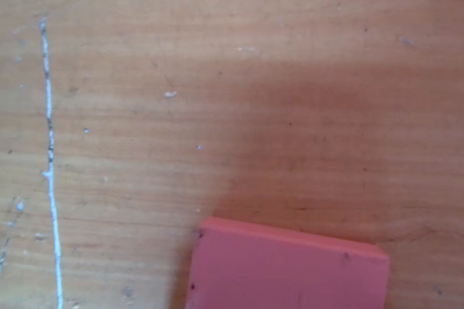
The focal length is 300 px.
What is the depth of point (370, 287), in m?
0.091
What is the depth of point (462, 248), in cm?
10.5
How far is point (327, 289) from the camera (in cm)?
9.3
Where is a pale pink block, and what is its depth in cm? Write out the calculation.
Location: (275, 280)
Opposite edges: (191, 267), (384, 300)
Span in pixels = √((384 − 191)² + (300 − 267)²) = 196 px
Actual span ≈ 6.1 cm
Depth = focal length × actual span / span in pixels = 300 × 6.1 / 196 = 9.3 cm
